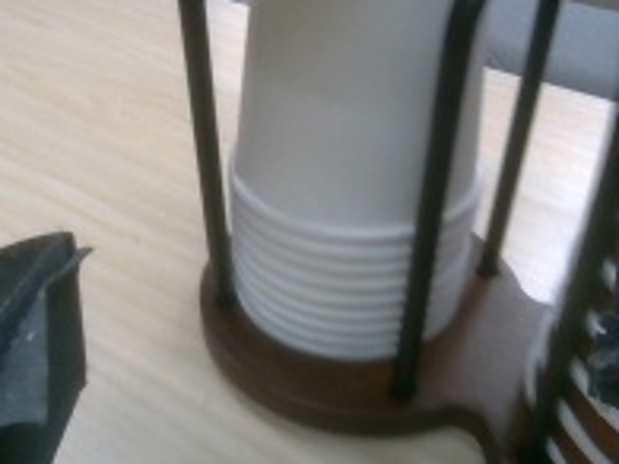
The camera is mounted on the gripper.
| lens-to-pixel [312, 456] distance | 194 millimetres |
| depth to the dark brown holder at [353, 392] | 198 millimetres |
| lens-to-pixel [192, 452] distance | 193 millimetres |
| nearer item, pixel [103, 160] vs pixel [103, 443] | pixel [103, 443] |
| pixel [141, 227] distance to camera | 278 millimetres |
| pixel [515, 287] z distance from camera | 240 millimetres |
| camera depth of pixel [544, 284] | 258 millimetres |
